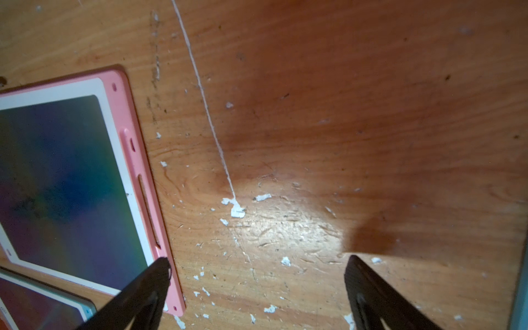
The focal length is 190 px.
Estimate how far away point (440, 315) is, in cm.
9.7
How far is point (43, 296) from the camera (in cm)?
25.4
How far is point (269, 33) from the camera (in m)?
0.09
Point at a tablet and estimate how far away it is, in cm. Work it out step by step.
Pixel: (83, 228)
Opposite edges: (45, 83), (96, 289)
Span in pixels = √((96 − 45)² + (289 − 83)²) = 212 px
Physical span ≈ 20.1 cm
Depth = focal length × physical span ÷ span in pixels = 190 × 20.1 ÷ 212 = 18.0 cm
